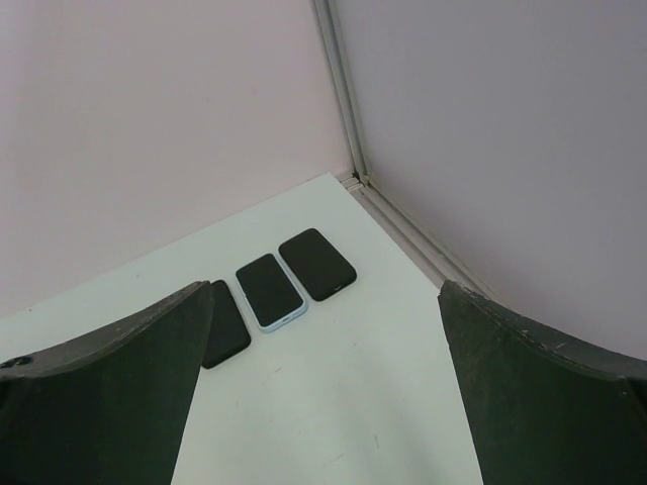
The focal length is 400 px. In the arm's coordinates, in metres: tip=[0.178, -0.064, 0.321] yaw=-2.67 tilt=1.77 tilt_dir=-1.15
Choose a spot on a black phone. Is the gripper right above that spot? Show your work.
Black phone: at (321, 270)
Where the gripper would land: below the image
Gap right in the image ≈ -0.088 m
Gap up in the image ≈ 0.336 m
Image right, in the arm's axes = (cos(yaw), sin(yaw)) = (cos(-2.67), sin(-2.67)) = (-0.891, -0.454)
Image up, in the arm's axes = (-sin(yaw), cos(yaw)) = (0.454, -0.891)
Move = gap right × image right + gap up × image up = -0.088 × (-0.891, -0.454) + 0.336 × (0.454, -0.891) = (0.231, -0.259) m
Target = tip + move = (0.178, -0.064) + (0.231, -0.259) = (0.409, -0.323) m
Length of the move = √(0.231² + (-0.259)²) = 0.347 m
Lined up (within 0.02 m)? 0.347 ≥ 0.02, so no
